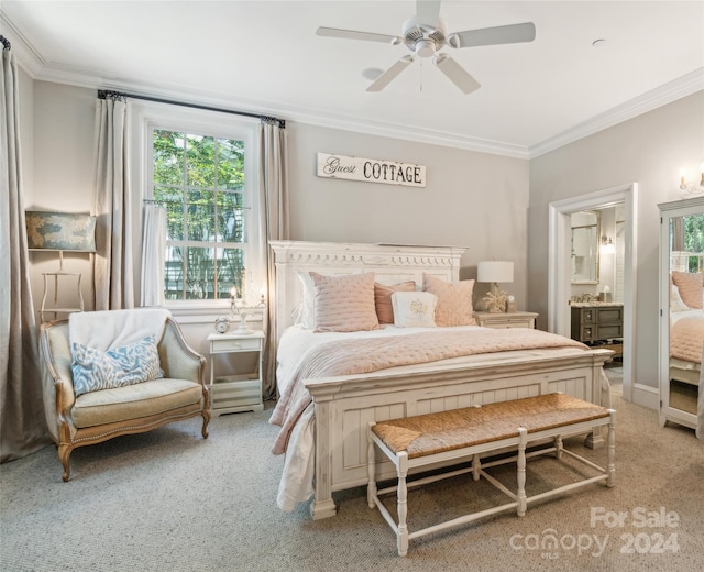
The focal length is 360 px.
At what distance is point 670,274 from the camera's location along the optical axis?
2857 millimetres

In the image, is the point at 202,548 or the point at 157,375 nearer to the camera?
the point at 202,548

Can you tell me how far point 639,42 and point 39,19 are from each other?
13.7 feet

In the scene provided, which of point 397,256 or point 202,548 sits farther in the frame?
point 397,256

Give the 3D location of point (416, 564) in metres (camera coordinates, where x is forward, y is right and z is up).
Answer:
(1.50, 0.27, -1.17)

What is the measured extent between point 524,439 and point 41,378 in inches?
125

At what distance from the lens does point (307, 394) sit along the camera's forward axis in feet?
6.00

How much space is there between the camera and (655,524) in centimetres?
173

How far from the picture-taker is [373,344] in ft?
7.36

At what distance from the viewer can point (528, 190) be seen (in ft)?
15.6

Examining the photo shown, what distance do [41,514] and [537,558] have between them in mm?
2394

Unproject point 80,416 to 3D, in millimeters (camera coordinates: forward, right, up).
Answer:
(2148, -1630, -783)

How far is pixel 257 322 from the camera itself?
360 centimetres

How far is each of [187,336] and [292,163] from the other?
203 centimetres

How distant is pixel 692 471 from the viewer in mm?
2197

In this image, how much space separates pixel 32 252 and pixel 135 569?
2677 millimetres

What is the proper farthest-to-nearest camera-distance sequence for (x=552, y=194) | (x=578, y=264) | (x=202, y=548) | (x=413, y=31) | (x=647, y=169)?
(x=578, y=264) → (x=552, y=194) → (x=647, y=169) → (x=413, y=31) → (x=202, y=548)

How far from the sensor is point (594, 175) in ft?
12.7

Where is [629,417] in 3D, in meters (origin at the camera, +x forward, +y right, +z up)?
(3.08, 2.39, -1.13)

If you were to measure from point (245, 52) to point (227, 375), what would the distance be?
2.83 metres

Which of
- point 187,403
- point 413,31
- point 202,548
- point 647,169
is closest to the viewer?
point 202,548

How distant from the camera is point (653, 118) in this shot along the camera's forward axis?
3.34 m

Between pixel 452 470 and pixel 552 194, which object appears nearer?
pixel 452 470
